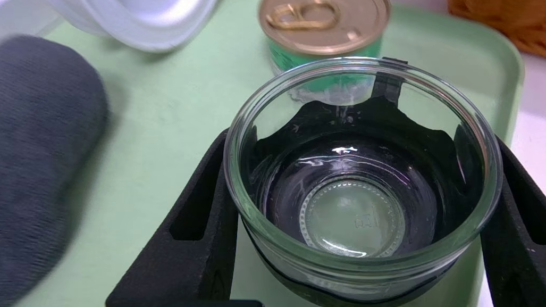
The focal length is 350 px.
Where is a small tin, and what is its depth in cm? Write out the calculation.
Position in the image: (326, 7)
Edge pixels: (261, 27), (390, 7)
Apparent size = √((390 - 261)² + (27 - 7)²) = 131 px
Physical size ≈ 6.6 cm
Distance = focal length × physical size / apparent size = 350 × 6.6 / 131 = 17.6 cm
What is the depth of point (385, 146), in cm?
14.1
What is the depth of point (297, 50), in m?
0.162
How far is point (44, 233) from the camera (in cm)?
13.4
